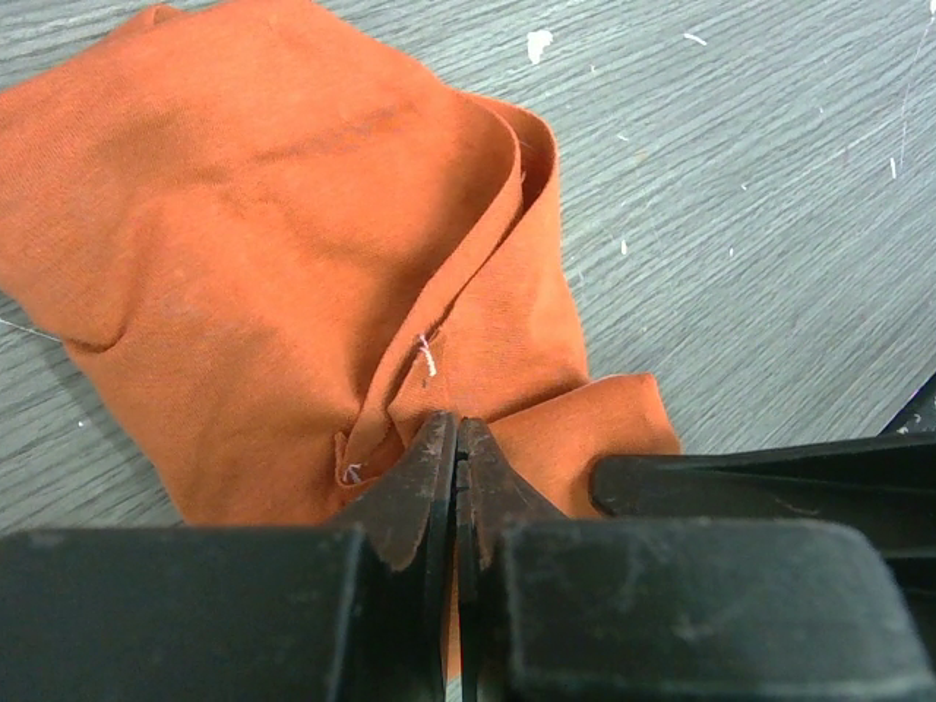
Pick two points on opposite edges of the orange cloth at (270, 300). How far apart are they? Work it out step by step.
Real size ≈ 11.3 cm
Edge pixels: (127, 429), (495, 101)
Size in pixels = √((495 − 127)² + (429 − 101)²) = 493 px
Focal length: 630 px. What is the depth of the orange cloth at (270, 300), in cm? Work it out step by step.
Distance from the camera = focal length × real size ÷ size in pixels = 630 × 11.3 ÷ 493 = 14.4 cm
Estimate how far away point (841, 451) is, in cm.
12.7
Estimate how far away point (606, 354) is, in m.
0.189
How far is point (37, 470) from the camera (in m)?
0.120
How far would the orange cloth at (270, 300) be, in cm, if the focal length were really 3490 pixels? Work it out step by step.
Distance from the camera = focal length × real size ÷ size in pixels = 3490 × 11.3 ÷ 493 = 80.0 cm
